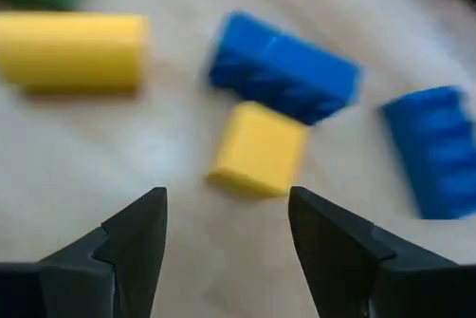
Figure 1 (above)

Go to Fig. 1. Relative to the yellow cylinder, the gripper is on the right.
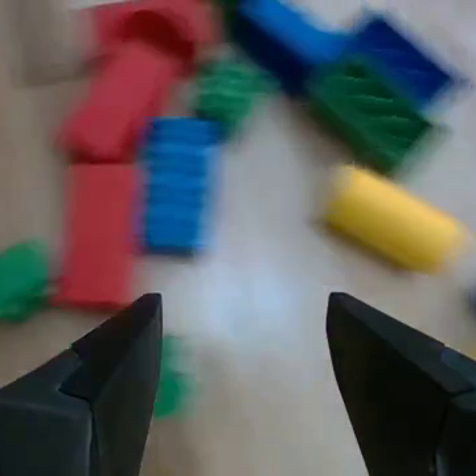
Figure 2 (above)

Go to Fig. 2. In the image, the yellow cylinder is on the right.
